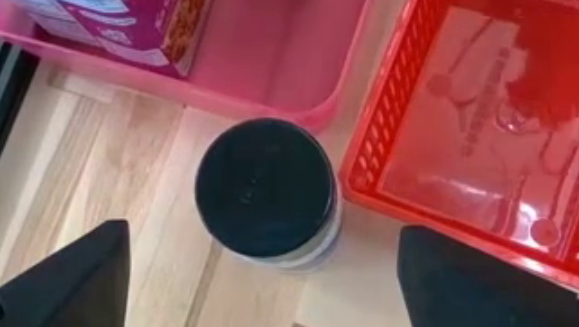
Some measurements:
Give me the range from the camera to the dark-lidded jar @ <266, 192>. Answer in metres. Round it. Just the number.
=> 0.18
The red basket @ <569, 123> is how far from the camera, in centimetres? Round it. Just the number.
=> 29
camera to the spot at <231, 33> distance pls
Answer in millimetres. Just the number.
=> 316
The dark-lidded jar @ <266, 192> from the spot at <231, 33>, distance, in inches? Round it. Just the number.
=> 6
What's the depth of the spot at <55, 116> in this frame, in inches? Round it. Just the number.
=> 12
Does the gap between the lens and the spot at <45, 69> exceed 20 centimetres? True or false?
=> true
